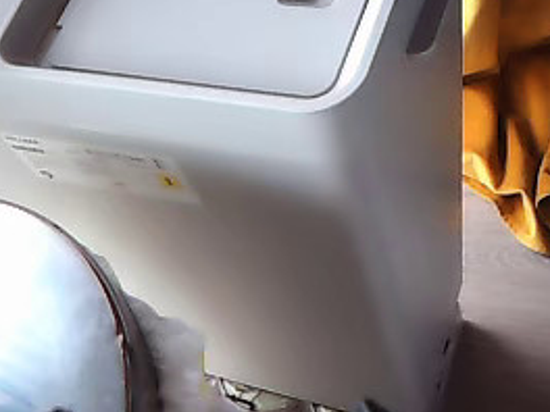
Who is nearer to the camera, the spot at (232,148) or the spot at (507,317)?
spot at (232,148)
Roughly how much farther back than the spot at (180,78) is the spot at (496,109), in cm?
72.9
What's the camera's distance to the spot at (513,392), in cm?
105.5
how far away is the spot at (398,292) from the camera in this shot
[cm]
68.4
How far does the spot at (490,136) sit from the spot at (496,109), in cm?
4.5
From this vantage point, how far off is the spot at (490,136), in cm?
119.3
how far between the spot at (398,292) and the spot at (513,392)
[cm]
43.3
